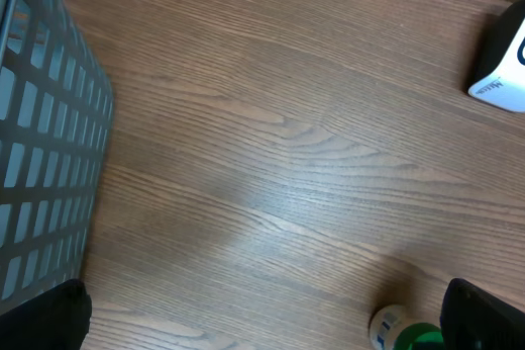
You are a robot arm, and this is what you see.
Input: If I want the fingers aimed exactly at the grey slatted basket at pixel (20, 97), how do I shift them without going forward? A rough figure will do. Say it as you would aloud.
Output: left: five inches, up: one inch
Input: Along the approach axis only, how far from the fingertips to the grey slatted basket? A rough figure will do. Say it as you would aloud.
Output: four inches
